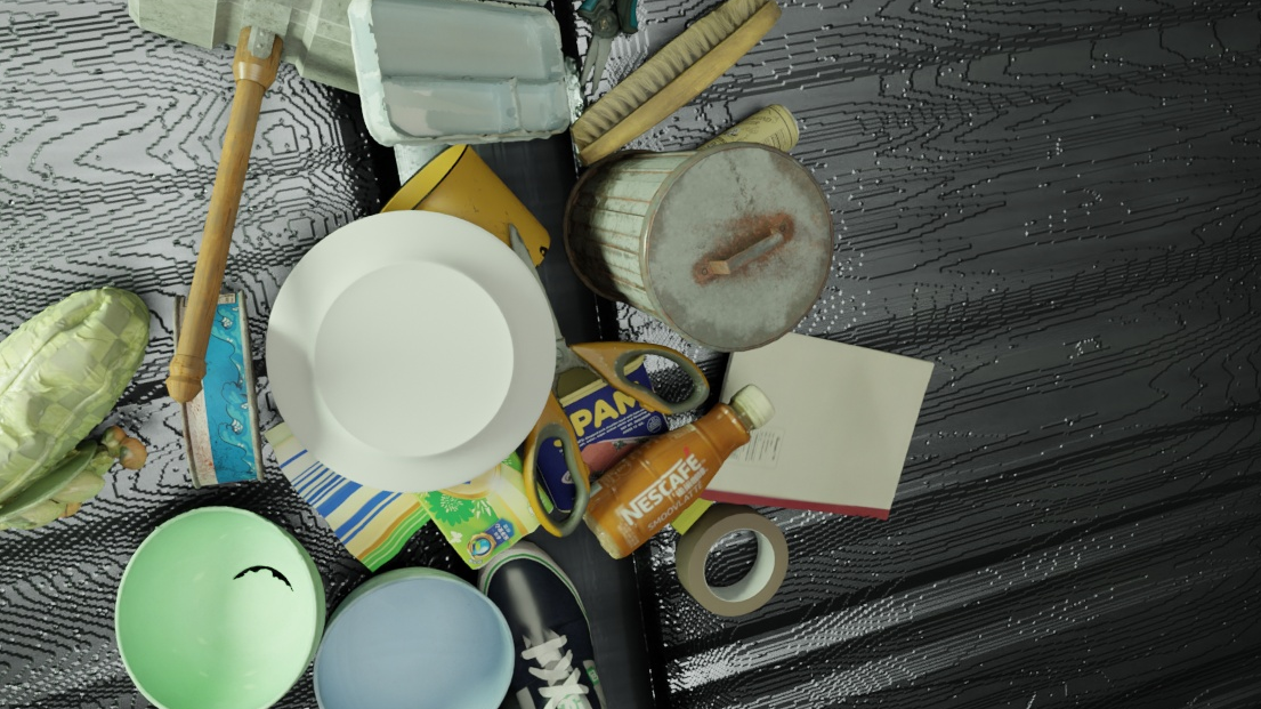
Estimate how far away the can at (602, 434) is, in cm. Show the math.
Opposite edges: (537, 475), (652, 380)
True span ≈ 11.8 cm
Span in the image = √((652 - 537)² + (475 - 380)²) = 149 px
Focal length ≈ 1050 px
Distance from the camera = focal length × true span / span in the image = 1050 × 11.8 / 149 = 83.2 cm
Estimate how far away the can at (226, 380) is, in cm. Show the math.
Opposite edges: (219, 295), (237, 483)
True span ≈ 12.7 cm
Span in the image = √((237 - 219)² + (483 - 295)²) = 189 px
Distance from the camera = focal length × true span / span in the image = 1050 × 12.7 / 189 = 70.6 cm
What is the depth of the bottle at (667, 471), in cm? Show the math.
Opposite edges: (593, 535), (766, 395)
True span ≈ 16.8 cm
Span in the image = √((766 - 593)² + (535 - 395)²) = 223 px
Distance from the camera = focal length × true span / span in the image = 1050 × 16.8 / 223 = 79.1 cm
